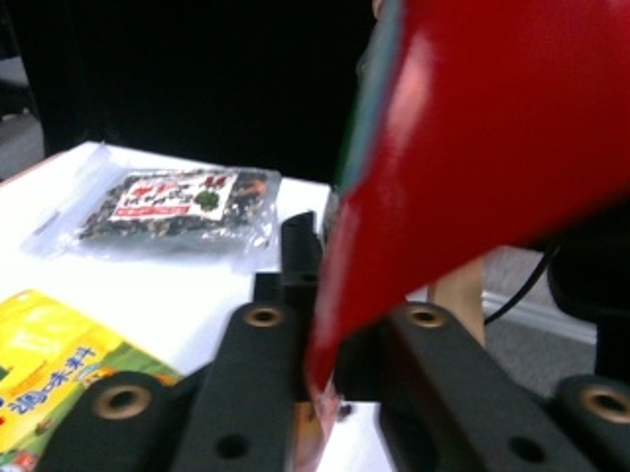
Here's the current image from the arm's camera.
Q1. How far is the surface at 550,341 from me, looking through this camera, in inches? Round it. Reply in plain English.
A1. The distance from the camera to the surface at 550,341 is 50 inches.

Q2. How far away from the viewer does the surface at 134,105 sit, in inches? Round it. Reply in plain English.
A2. The surface at 134,105 appears at a camera distance of 34 inches.

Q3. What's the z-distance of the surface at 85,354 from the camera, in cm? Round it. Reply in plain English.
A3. Relative to the camera, the surface at 85,354 sits at a depth of 28 centimeters.

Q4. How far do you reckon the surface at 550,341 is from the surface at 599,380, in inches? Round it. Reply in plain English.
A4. Taking depth into account, the surface at 550,341 and the surface at 599,380 are 54 inches apart.

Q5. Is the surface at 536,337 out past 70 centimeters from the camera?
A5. Yes

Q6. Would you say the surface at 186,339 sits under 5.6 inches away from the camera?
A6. No

